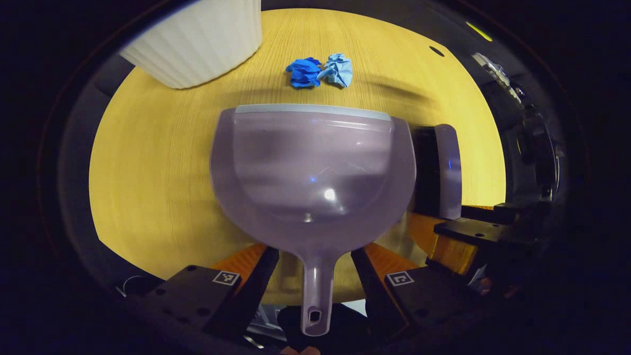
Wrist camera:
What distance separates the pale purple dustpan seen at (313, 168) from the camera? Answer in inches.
6.2 inches
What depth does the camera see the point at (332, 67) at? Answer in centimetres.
19.6 centimetres
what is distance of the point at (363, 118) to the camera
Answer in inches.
6.3 inches
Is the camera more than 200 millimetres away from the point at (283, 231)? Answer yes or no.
no
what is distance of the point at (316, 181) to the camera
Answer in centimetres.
15.5 centimetres
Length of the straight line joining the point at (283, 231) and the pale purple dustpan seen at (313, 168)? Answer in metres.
0.070 metres
